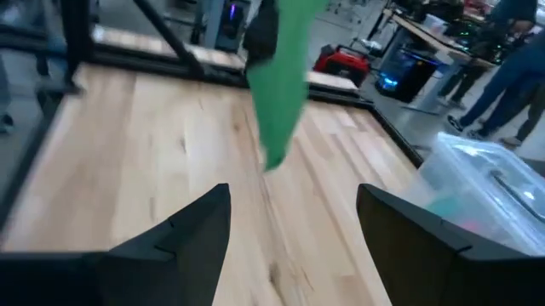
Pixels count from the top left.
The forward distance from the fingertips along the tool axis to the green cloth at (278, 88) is 2.1 cm.
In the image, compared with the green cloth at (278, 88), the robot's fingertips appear lower.
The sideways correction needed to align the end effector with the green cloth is 0.7 cm left.
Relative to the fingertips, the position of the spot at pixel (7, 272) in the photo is lower.
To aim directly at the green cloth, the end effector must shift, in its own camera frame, up.
